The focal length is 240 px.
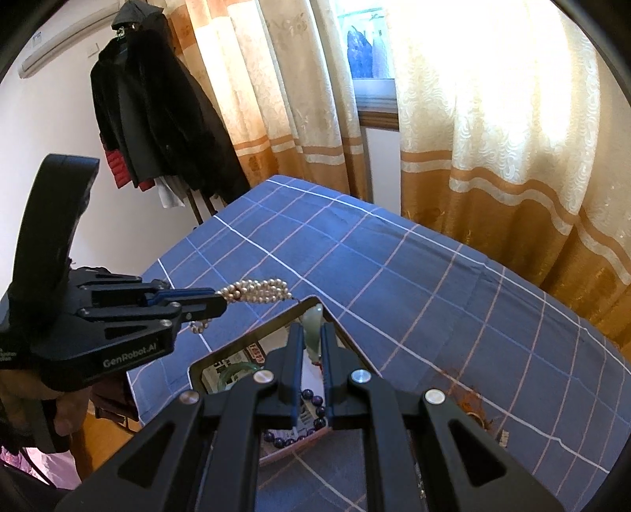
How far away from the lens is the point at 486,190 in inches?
19.10

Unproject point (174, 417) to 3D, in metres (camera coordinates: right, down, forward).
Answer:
(-0.038, 0.042, 0.051)

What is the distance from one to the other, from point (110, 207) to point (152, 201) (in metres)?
0.278

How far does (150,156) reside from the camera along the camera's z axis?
760 mm

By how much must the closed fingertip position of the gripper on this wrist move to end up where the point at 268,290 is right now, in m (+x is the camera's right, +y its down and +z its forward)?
(-0.037, -0.017, 0.086)

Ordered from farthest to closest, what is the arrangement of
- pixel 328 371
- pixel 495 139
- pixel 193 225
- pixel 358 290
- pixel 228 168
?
pixel 193 225 → pixel 228 168 → pixel 495 139 → pixel 358 290 → pixel 328 371

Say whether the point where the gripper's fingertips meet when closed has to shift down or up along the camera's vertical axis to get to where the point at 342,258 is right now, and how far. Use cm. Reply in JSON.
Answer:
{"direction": "up", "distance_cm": 5.2}

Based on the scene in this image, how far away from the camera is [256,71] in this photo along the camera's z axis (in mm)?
685

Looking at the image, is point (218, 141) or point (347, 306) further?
point (218, 141)

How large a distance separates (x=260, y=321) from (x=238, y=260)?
152 mm

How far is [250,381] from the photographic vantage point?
0.073 m

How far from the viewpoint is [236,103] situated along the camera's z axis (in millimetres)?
861

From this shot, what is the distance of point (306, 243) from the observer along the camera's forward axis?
0.431m

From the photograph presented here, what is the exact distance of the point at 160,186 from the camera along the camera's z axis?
3.084 feet

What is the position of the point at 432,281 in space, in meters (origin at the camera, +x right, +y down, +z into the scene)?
(0.182, 0.019, 0.320)

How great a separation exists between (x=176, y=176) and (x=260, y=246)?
84.3cm

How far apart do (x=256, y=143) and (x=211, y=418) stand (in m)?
1.155

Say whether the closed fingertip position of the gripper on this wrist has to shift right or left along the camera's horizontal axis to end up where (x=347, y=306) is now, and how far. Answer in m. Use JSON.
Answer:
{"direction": "right", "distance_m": 0.053}

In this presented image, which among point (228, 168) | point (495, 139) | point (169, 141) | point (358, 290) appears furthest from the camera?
point (228, 168)

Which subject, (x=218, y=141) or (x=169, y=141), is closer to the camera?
(x=169, y=141)

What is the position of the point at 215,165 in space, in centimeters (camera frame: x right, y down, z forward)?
(-42.8, -47.6, 98.1)

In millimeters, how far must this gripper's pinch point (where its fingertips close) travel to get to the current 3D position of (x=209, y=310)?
84

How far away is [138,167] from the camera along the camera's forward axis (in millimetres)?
767

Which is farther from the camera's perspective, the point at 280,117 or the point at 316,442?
the point at 280,117

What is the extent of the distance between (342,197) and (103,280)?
46.2cm

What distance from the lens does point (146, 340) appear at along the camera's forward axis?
96 mm

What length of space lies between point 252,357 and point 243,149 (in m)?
1.042
